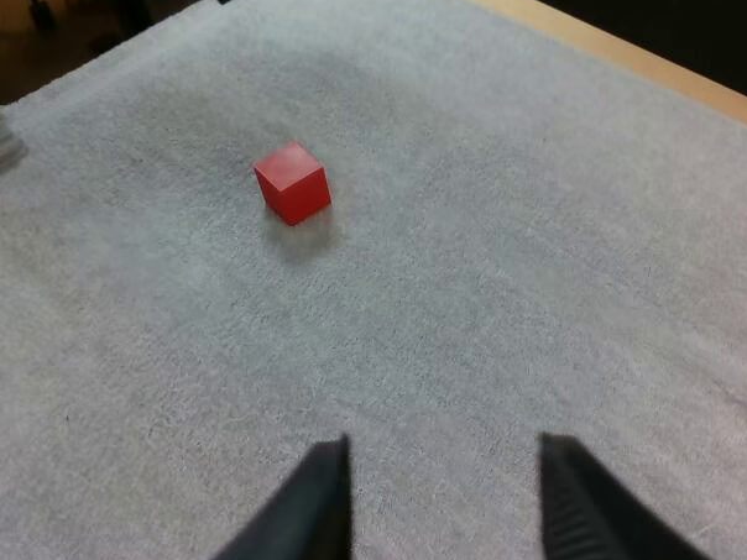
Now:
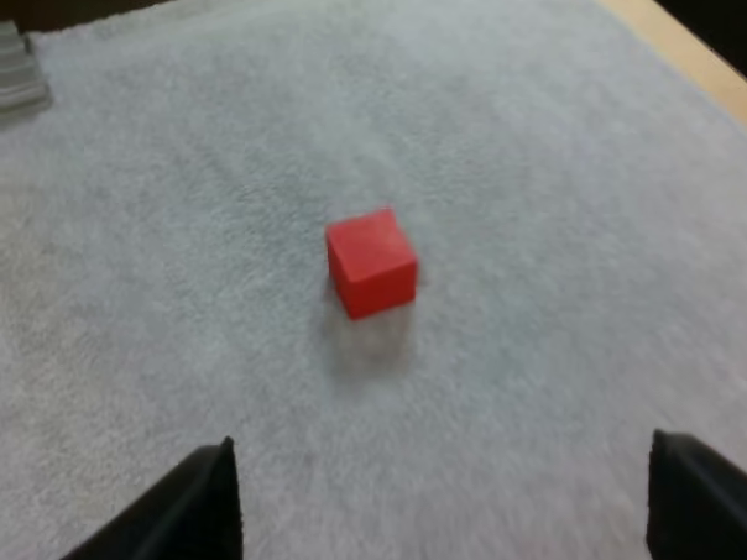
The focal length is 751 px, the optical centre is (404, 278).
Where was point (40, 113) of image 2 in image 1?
[21, 159]
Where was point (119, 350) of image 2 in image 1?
[132, 288]
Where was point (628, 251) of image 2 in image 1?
[475, 131]
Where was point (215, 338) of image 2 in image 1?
[198, 262]
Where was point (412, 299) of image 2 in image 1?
[329, 202]
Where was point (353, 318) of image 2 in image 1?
[290, 224]
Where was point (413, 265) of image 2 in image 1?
[321, 170]
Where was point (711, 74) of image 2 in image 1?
[509, 3]
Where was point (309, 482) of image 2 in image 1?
[289, 326]
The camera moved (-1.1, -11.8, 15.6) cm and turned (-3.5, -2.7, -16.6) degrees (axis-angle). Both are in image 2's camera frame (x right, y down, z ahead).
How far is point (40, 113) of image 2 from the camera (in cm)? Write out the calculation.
In image 1: (21, 159)
Lens distortion: small
Without the rotation = (21, 159) rotated by (3.5, 2.7, 16.6) degrees = (114, 16)
Disparity in y = 16 − 113 = -97 px
Pixels from centre = 16 − 278 = -262 px
Depth = (focal length × move down − pixels from centre × move ahead) ÷ disparity = (751 × (-11.8) − (-262) × 15.6) ÷ (-97) = (-8861.8 − (-4087.2)) ÷ (-97) = -4774.6 ÷ (-97) = 49.2 cm
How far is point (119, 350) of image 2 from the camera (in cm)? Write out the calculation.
In image 1: (132, 288)
Lens distortion: small
Without the rotation = (132, 288) rotated by (3.5, 2.7, 16.6) degrees = (185, 171)
Disparity in y = 171 − 350 = -179 px
Pixels from centre = 171 − 278 = -107 px
Depth = (focal length × move down − pixels from centre × move ahead) ÷ disparity = (751 × (-11.8) − (-107) × 15.6) ÷ (-179) = (-8861.8 − (-1669.2)) ÷ (-179) = -7192.6 ÷ (-179) = 40.2 cm
